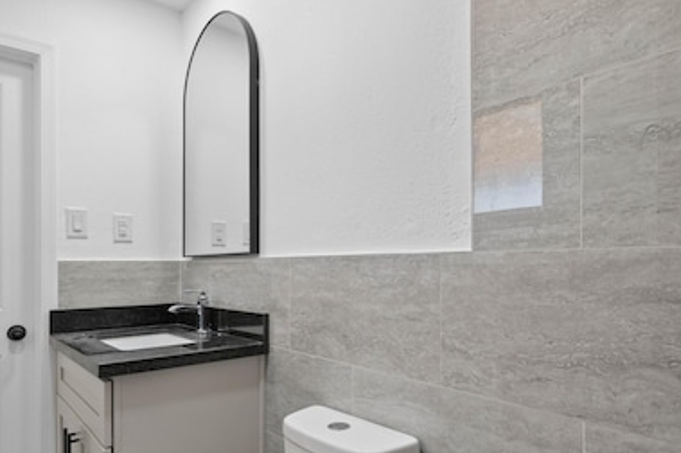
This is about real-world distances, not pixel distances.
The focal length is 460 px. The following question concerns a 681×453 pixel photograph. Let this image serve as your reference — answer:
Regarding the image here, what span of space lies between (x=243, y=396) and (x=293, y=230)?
0.57 meters

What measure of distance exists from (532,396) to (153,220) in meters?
1.83

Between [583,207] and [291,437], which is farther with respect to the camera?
[291,437]

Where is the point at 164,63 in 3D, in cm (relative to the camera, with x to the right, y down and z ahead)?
(-82, -74, 225)

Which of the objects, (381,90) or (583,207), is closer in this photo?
(583,207)

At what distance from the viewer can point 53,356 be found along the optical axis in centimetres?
182

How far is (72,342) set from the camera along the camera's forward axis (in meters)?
1.61

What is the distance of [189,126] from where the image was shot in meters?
2.12

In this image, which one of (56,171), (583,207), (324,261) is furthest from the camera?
(56,171)

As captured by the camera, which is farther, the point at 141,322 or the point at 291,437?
the point at 141,322

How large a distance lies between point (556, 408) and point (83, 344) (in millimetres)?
1499

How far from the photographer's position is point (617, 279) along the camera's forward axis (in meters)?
0.77

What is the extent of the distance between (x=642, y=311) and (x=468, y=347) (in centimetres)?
34

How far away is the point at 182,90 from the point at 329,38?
1.07 meters

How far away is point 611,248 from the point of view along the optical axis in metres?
0.78

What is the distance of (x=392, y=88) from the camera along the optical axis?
1229 mm

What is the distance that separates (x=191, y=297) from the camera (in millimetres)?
2040

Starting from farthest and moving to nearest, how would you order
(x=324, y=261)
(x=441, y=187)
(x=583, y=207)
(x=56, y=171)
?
(x=56, y=171) → (x=324, y=261) → (x=441, y=187) → (x=583, y=207)

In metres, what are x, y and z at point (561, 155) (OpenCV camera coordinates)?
(0.41, -0.13, 0.87)

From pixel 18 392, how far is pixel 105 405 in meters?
0.87

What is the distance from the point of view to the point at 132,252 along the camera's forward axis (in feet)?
6.83

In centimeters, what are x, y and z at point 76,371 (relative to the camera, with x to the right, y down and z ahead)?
(-89, 50, 152)

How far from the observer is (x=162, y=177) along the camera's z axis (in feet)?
7.24
